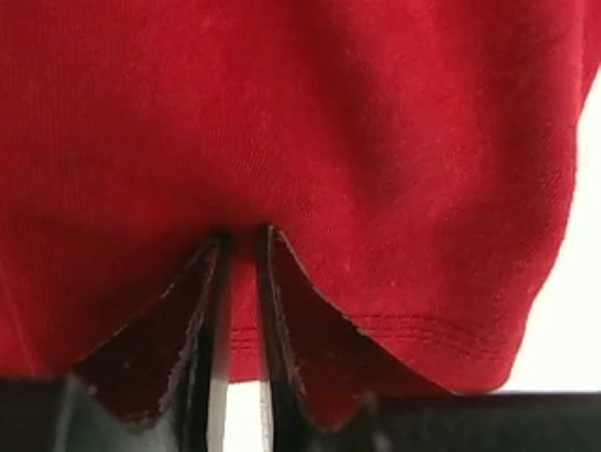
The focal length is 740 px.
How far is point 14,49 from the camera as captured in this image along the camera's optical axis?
0.10 meters

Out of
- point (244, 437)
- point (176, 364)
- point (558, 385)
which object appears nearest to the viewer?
point (176, 364)

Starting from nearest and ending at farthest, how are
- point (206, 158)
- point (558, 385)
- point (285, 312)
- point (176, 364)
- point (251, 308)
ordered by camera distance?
point (176, 364) < point (285, 312) < point (206, 158) < point (251, 308) < point (558, 385)

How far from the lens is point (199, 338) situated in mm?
103

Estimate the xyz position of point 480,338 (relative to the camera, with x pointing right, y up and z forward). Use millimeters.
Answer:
(41, -25, 175)

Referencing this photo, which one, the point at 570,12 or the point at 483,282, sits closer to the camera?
the point at 570,12

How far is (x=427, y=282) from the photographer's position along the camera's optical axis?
0.17 metres

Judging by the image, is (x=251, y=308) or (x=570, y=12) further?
(x=251, y=308)

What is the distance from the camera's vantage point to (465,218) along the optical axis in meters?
0.15

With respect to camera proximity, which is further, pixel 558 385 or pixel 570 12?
pixel 558 385

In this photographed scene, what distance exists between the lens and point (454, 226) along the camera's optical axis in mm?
154

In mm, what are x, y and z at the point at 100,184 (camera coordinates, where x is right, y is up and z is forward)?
(-35, 7, 125)

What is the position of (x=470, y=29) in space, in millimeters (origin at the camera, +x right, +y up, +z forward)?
(29, 33, 123)

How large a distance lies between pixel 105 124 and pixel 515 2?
2.73 inches

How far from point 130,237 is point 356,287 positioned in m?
0.05

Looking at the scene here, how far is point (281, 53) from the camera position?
4.66 inches

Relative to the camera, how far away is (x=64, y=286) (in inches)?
5.44

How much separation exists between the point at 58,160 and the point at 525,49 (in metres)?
0.08

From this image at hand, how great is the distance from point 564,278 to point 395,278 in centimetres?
6.0

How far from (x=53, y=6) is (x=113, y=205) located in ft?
0.13

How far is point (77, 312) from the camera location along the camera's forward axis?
0.472 feet

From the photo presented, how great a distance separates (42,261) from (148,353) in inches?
2.21

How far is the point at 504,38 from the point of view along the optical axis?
123 millimetres
